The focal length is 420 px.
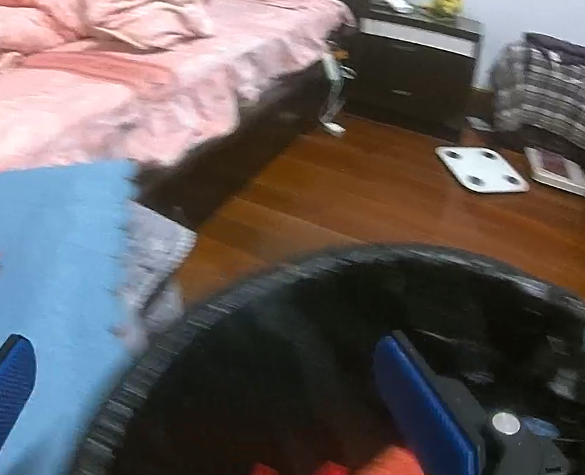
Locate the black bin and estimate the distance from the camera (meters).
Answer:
[136, 366], 0.212 meters

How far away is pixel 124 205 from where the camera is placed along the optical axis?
14.40 inches

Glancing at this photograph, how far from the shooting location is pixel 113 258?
31.4 cm

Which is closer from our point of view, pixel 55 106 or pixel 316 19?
pixel 55 106

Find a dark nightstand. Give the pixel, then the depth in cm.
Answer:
(411, 71), 155.9 cm

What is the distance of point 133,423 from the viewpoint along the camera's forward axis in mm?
191

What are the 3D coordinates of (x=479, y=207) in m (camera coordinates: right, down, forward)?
(0.635, -0.092, 1.323)

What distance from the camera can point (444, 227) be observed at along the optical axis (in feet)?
4.045

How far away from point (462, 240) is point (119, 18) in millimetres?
1115

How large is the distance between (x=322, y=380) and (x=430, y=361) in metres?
0.087

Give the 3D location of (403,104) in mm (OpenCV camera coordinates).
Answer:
(476, -535, 1658)

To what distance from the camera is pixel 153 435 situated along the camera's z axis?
0.669ft

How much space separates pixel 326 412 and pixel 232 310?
0.381 ft

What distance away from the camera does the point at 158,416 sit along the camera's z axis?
209 millimetres

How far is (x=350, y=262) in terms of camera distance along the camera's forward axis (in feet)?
0.956

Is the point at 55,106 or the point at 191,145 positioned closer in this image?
the point at 55,106

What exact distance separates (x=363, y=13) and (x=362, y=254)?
1567 mm

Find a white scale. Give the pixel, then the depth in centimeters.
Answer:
(483, 168), 148.4 centimeters

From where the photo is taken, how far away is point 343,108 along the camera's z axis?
179.0 centimetres

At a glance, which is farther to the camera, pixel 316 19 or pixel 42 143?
pixel 316 19
